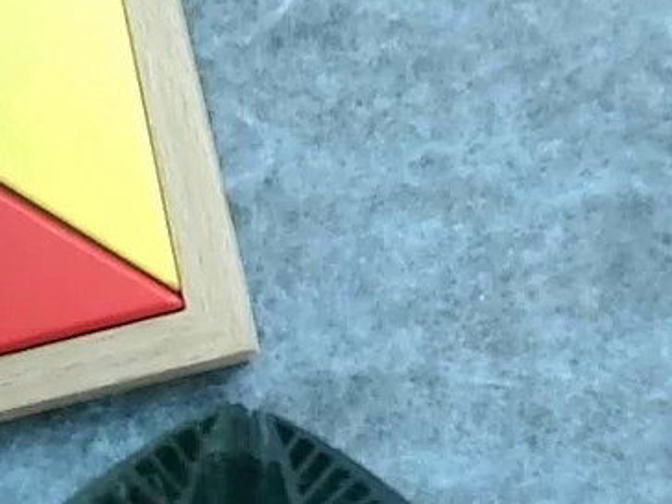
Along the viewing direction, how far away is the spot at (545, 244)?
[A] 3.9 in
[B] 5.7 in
[B]
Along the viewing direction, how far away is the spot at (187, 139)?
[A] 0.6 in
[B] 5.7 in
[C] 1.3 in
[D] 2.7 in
[B]
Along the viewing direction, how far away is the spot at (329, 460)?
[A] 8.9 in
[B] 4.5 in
[B]
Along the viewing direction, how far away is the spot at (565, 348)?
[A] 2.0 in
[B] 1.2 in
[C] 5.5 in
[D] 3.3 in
[C]
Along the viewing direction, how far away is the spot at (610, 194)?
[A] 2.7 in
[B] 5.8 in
[B]
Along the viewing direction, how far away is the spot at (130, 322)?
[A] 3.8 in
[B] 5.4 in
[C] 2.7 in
[B]
